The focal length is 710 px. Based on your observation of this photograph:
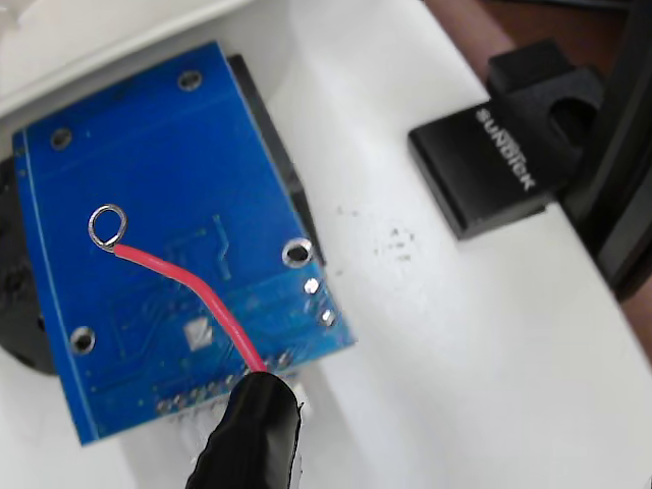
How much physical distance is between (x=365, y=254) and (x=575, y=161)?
0.306 ft

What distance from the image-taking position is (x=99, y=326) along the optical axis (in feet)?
0.623

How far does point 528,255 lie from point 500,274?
1.4 centimetres

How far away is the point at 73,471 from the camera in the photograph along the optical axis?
0.250 meters

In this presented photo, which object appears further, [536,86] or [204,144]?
[536,86]

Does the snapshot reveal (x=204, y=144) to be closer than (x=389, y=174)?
Yes

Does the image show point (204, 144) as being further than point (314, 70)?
No

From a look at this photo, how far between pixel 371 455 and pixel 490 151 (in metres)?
0.127

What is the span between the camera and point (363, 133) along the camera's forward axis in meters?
0.299

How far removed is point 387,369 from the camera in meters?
0.257

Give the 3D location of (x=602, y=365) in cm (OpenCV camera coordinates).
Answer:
(9.9, 4.5, 25.0)

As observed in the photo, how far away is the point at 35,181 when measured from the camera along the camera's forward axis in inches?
8.42

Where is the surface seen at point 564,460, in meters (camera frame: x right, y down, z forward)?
(0.081, 0.079, 0.237)

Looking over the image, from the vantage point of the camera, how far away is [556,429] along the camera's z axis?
9.53 inches

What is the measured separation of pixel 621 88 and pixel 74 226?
17.8 centimetres

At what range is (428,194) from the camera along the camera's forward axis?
0.285m

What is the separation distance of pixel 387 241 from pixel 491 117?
6.7cm

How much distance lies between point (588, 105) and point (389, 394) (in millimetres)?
148

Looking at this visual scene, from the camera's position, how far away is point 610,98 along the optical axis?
0.212 meters

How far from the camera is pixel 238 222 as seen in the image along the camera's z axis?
0.199 metres

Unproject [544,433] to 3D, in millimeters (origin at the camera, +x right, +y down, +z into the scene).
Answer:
(74, 69, 242)
